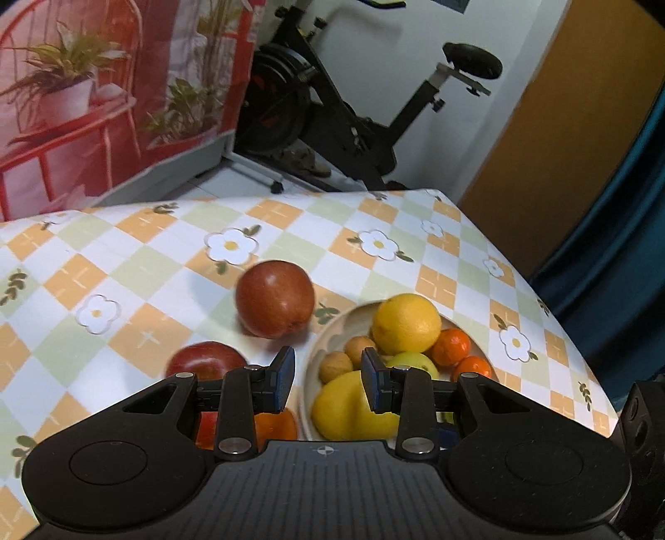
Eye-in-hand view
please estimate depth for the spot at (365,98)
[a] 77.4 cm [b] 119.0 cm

[b] 119.0 cm

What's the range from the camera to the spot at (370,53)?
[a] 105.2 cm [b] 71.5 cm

[a] 105.2 cm

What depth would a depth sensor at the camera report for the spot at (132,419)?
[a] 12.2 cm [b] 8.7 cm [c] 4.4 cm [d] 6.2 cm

[d] 6.2 cm

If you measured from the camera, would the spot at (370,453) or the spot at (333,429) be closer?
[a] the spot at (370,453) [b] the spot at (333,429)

[a] the spot at (370,453)

